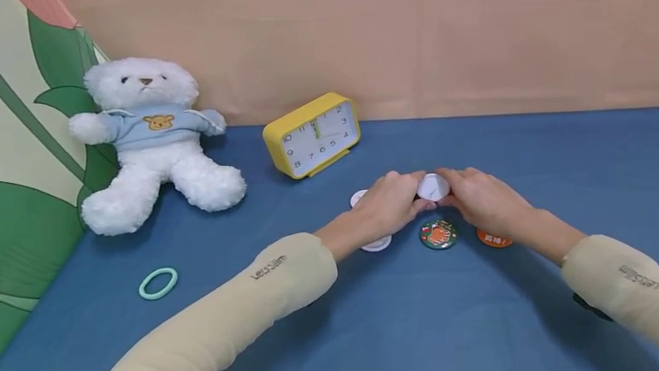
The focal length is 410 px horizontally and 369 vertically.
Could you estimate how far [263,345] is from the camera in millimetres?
464

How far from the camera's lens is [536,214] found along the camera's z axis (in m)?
0.422

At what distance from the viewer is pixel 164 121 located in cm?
64.1

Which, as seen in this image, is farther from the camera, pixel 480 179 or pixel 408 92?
pixel 408 92

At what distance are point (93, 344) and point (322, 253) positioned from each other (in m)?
0.303

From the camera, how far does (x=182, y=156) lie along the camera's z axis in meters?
0.638

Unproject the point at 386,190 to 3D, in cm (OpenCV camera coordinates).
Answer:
(6.9, 0.7, 48.4)

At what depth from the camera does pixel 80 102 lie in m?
0.644

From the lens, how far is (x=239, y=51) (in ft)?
2.122

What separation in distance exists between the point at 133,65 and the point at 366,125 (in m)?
0.380

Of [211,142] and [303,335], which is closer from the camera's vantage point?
[303,335]

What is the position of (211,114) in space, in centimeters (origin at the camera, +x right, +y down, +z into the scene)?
(-19.6, -13.3, 69.8)

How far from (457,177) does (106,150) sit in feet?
1.710

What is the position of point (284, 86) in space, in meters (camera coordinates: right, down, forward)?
(-0.077, -0.191, 0.706)

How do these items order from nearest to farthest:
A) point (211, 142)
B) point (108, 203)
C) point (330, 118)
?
point (108, 203)
point (330, 118)
point (211, 142)

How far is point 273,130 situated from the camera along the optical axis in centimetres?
58.9

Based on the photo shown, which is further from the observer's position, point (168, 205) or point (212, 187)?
point (168, 205)

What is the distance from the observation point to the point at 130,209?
556 mm

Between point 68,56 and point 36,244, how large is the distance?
0.298 meters

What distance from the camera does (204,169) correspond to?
0.604 m

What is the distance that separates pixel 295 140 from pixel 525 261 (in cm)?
36.6

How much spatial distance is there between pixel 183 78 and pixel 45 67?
170 millimetres

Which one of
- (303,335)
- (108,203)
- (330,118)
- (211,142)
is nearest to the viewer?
(303,335)
